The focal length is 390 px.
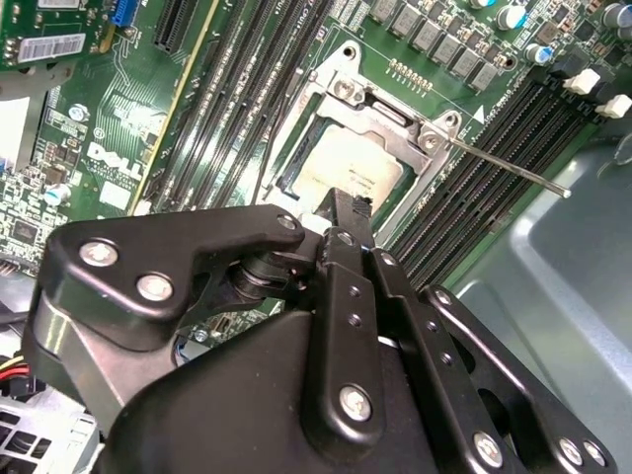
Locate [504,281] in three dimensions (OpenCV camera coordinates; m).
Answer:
(0.095, 0.024, 0.195)

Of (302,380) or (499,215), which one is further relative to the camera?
(499,215)

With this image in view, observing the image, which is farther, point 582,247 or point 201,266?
point 582,247

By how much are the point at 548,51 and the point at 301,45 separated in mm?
102

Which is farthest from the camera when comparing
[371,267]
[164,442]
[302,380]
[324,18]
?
[324,18]

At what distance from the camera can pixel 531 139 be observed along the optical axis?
0.18 meters

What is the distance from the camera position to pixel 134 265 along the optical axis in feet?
0.23

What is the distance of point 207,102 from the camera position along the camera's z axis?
17.1 centimetres

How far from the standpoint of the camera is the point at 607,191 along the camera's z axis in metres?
0.17

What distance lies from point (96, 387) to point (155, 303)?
0.052 feet

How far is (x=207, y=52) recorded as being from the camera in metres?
0.15

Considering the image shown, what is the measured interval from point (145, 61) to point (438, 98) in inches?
5.08

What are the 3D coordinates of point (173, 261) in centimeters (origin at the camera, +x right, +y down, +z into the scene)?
(-2.8, 0.5, 7.7)

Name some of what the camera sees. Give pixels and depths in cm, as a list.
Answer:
- chip (341, 164): 18.2 cm

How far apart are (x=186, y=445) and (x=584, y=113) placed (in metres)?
0.19

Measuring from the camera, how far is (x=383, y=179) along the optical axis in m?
0.18

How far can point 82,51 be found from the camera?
139 mm

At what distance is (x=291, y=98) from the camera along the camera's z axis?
173mm
